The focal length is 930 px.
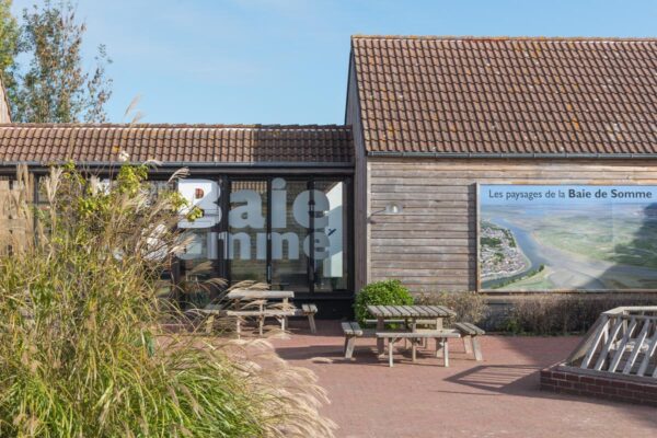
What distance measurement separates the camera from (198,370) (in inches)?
226

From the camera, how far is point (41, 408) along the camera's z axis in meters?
5.09

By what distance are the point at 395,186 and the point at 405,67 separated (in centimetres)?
340

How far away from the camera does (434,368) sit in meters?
12.5

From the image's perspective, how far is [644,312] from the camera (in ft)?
45.8

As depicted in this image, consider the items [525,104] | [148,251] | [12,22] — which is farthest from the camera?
[12,22]

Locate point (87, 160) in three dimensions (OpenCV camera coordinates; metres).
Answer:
(-4.97, -1.21, 19.19)

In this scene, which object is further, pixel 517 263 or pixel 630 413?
pixel 517 263

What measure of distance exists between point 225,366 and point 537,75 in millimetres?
15166

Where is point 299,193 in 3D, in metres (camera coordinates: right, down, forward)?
(-0.60, -0.53, 19.30)

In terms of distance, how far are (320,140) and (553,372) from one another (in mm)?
10279

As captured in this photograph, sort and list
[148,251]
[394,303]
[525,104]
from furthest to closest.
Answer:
[525,104]
[394,303]
[148,251]

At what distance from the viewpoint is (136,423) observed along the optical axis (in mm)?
5195

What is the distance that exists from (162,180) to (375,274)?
17.1ft

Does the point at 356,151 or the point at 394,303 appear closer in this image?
the point at 394,303

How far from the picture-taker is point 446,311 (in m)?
13.2

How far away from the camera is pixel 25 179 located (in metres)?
5.92

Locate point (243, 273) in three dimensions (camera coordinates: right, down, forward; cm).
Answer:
(-174, 111, 1912)

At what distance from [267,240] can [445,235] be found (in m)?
3.92

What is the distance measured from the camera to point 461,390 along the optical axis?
10727 mm

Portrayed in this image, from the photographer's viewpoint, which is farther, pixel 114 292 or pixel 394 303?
pixel 394 303

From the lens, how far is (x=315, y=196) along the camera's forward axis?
19.3 m

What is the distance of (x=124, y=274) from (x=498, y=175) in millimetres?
12601
